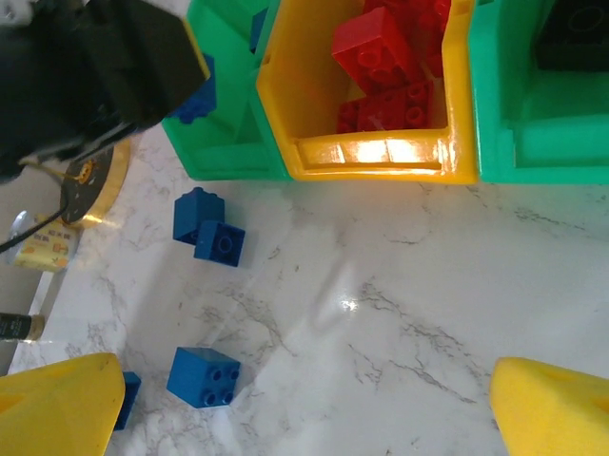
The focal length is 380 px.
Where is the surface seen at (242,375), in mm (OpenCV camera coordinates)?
(-46, 107, 276)

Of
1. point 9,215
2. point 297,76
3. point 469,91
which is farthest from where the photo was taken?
point 9,215

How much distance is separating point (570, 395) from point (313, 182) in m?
0.23

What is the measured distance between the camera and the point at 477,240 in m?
0.20

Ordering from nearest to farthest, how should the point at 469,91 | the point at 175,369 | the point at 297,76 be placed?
the point at 469,91, the point at 297,76, the point at 175,369

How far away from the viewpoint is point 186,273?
0.35m

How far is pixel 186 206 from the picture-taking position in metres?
0.32

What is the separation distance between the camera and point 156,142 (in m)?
0.46

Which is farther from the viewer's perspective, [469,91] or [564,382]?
[469,91]

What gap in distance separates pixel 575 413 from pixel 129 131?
19.4cm

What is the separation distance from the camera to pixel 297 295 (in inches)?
10.43

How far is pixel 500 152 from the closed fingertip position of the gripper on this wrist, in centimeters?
13.2

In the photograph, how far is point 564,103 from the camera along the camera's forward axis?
188 mm

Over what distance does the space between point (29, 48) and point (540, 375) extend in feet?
0.71

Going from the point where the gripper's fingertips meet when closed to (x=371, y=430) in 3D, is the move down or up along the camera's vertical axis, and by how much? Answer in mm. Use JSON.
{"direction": "down", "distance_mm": 76}

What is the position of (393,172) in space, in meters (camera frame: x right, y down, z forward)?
(0.049, -0.032, 0.206)

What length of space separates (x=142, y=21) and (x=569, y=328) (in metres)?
0.25

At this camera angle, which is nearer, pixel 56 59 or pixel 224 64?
pixel 56 59

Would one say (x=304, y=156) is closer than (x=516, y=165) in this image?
No

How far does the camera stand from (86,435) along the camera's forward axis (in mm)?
81

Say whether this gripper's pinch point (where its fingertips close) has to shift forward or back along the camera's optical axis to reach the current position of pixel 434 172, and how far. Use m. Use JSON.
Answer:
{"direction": "forward", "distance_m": 0.098}

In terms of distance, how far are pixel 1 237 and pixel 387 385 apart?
0.63 m

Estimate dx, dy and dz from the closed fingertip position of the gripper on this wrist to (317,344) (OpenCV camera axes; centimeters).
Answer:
(0.8, 3.8, 15.2)

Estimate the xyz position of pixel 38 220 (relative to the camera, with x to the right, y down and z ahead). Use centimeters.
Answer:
(-35.1, -1.4, 49.1)

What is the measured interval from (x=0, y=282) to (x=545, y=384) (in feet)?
2.37

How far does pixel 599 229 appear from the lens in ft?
0.56

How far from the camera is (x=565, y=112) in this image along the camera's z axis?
0.612ft
